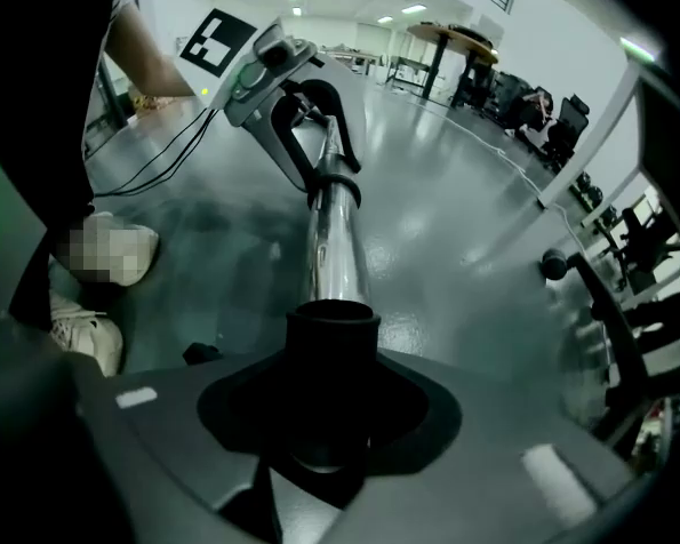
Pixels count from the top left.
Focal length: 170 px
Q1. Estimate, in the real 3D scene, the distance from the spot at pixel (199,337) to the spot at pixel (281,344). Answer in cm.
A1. 9

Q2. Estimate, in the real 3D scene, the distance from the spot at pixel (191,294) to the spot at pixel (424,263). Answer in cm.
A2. 30

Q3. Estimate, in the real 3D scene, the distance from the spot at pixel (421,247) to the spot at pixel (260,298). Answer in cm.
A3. 22

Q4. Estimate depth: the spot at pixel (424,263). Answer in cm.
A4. 23

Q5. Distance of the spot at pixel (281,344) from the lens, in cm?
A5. 16

